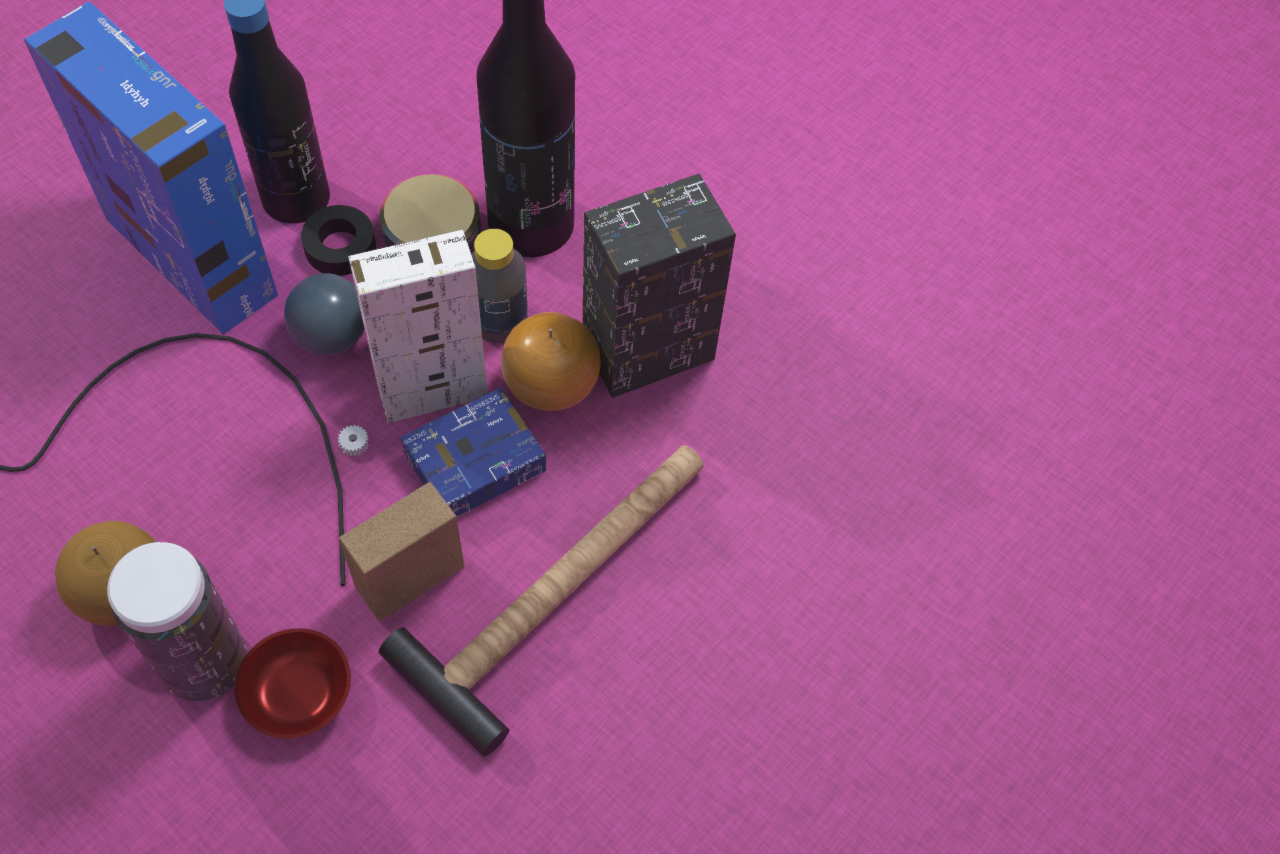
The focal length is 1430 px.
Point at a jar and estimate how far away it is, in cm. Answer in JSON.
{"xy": [177, 620], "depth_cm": 92.1}
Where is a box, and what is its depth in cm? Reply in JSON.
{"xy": [656, 282], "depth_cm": 105.9}
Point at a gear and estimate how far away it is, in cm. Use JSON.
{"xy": [355, 445], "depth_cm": 114.0}
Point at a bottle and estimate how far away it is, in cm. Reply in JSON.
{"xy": [499, 284], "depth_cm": 113.5}
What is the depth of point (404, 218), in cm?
121.8
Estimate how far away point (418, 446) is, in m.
1.120
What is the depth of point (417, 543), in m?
1.016
